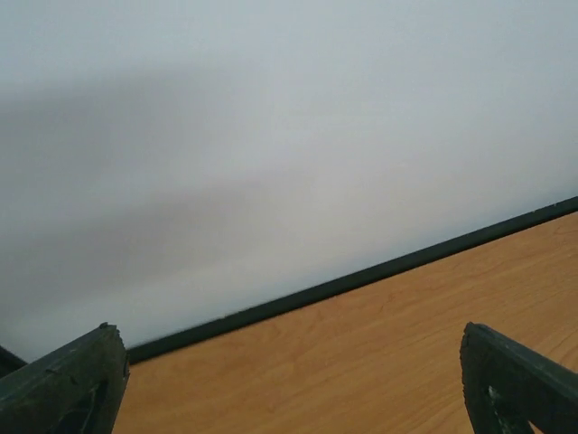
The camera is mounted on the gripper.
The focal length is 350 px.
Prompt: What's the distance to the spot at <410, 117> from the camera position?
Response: 0.347m

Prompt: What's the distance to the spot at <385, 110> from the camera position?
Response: 0.330m

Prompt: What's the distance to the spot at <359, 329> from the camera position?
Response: 0.455m

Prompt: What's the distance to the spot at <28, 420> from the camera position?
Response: 0.064m

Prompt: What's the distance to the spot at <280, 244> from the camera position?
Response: 0.413m

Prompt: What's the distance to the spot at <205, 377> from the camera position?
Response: 0.416m

